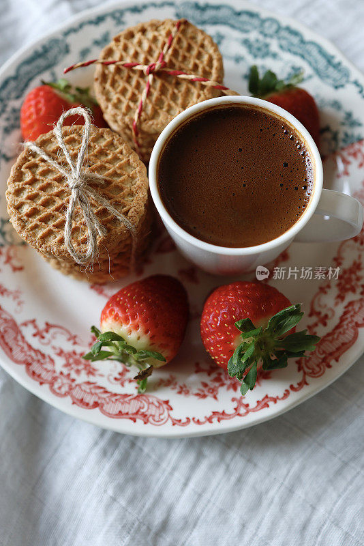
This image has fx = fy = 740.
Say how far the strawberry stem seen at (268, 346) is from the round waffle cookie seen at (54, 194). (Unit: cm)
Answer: 10.0
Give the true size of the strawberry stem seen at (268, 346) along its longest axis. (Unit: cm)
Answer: 3.5
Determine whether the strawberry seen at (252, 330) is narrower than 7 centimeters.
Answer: yes
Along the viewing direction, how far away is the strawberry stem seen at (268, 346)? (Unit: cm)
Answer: 28.0
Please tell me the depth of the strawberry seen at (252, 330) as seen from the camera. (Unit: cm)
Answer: 27.4
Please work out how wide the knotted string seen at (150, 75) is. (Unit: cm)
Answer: 7.0
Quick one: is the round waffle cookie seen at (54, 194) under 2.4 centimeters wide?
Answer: no
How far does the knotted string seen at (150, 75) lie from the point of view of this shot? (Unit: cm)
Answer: 29.9
